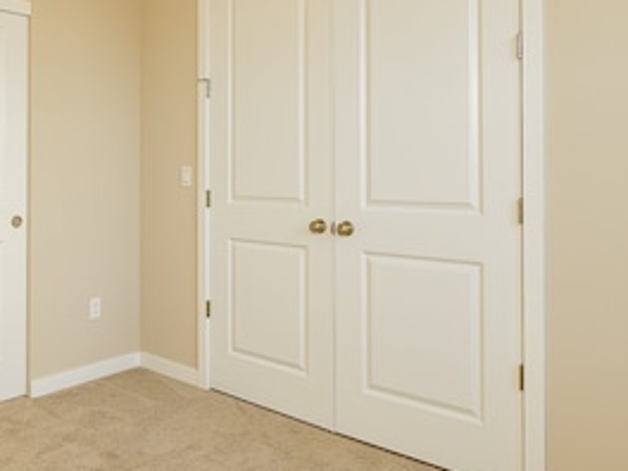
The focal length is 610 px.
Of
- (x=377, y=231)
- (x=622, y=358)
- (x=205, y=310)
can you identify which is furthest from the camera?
(x=205, y=310)

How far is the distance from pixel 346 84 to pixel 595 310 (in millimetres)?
1315

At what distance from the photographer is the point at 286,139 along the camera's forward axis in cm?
313

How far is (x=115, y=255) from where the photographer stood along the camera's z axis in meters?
3.67

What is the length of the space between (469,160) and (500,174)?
0.13 m

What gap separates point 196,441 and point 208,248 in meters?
1.06

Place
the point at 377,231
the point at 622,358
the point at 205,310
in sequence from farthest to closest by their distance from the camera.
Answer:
the point at 205,310
the point at 377,231
the point at 622,358

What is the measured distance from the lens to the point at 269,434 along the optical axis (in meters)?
3.04

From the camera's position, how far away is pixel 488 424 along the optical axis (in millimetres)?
2726

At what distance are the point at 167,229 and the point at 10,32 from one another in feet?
4.86

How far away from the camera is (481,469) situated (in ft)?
9.04

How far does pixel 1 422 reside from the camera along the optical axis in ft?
9.43

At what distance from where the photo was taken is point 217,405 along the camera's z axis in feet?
10.9

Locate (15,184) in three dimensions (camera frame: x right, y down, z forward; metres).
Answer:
(-1.64, -0.27, 3.07)

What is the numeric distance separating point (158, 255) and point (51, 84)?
4.06 ft

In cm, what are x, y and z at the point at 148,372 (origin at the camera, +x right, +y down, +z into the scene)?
(-106, 84, 380)

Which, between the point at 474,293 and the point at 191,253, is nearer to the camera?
the point at 474,293

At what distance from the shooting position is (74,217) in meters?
3.41

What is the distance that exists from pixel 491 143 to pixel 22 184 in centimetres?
233

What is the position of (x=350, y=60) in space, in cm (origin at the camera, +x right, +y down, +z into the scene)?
(15, -82, 286)

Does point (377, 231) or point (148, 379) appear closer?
point (377, 231)

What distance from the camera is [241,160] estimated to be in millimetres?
3311

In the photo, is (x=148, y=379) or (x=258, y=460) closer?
(x=258, y=460)
